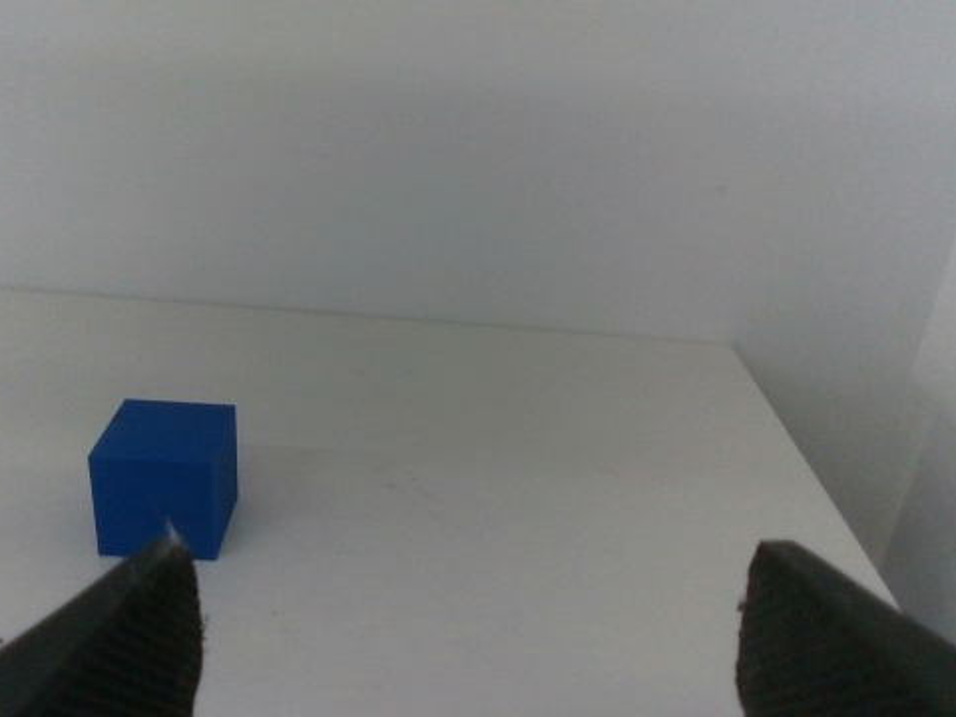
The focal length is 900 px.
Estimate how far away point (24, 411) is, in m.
0.500
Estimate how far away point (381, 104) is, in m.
0.594
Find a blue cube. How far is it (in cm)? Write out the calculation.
Pixel: (164, 455)
Edge pixels: (89, 475), (235, 481)
Size in the image = sqrt((235 - 89)^2 + (481 - 475)^2) = 146 px
True size: about 6.3 cm
Depth = focal length * true size / size in the image = 900 * 6.3 / 146 = 38.8 cm
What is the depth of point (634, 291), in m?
0.643
